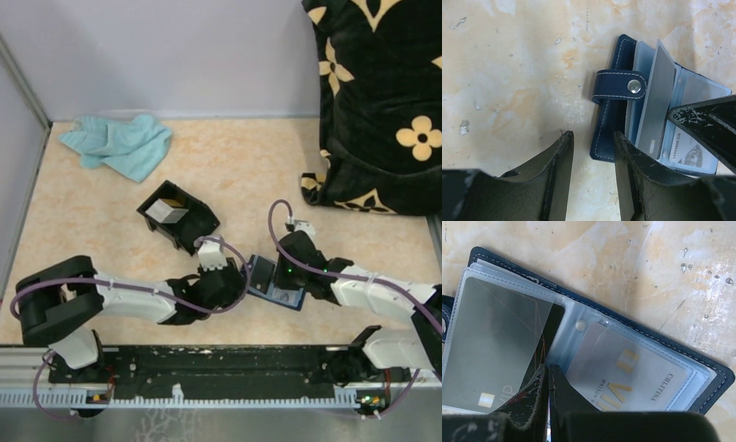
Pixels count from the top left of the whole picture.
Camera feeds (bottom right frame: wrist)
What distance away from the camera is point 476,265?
123 millimetres

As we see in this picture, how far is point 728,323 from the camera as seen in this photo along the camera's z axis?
127 millimetres

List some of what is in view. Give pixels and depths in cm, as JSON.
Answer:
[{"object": "grey card", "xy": [493, 339], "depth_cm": 13.2}]

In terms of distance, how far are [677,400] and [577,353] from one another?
0.193ft

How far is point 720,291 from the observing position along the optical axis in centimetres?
12.4

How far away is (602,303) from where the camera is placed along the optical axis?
0.136m

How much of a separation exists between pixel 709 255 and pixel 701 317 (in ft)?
0.095

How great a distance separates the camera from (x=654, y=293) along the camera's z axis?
13.0cm

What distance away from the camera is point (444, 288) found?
15.5 centimetres

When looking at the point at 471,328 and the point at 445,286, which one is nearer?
the point at 471,328

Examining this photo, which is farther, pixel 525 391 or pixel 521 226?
pixel 521 226

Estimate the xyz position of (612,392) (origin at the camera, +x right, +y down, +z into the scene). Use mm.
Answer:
(13, 35, 140)

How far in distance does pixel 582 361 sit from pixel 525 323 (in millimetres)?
39

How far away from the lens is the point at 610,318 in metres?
0.133

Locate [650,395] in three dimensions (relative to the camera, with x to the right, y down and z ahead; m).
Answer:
(0.033, 0.035, 0.136)

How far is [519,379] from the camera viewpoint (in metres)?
0.145

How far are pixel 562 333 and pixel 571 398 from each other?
0.172ft

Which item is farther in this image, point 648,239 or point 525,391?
point 648,239
